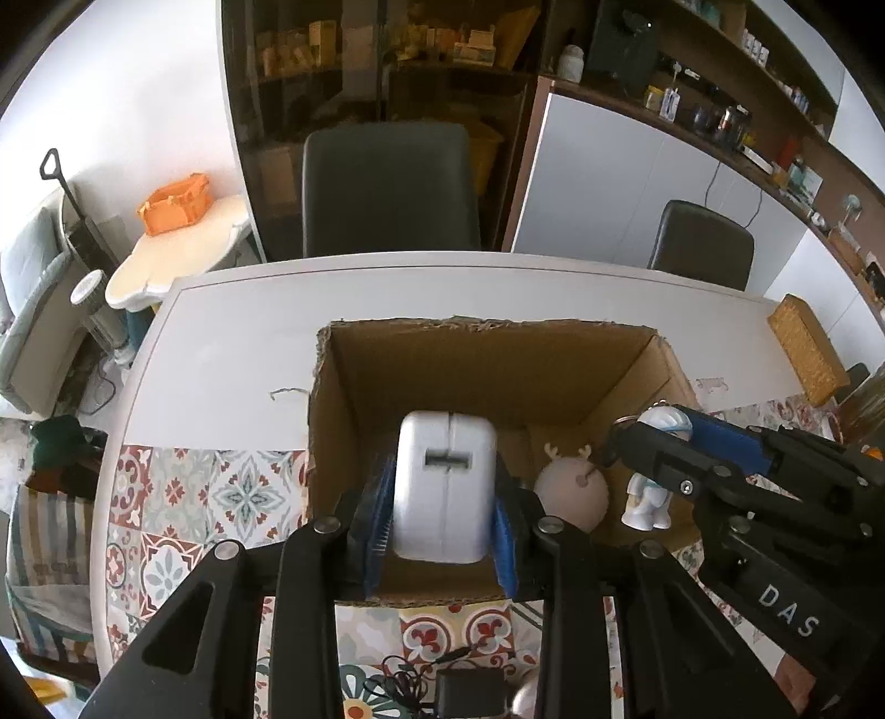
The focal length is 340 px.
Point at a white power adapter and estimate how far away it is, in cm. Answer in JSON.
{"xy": [446, 487], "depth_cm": 8.6}
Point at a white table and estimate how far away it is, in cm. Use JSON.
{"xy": [233, 343], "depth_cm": 36.2}
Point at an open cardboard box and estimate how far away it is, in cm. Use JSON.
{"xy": [487, 354], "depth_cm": 21.4}
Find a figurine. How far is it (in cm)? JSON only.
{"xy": [650, 498], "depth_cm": 10.9}
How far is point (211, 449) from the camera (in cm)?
28.7
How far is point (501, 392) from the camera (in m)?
0.256
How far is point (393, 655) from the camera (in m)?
0.204
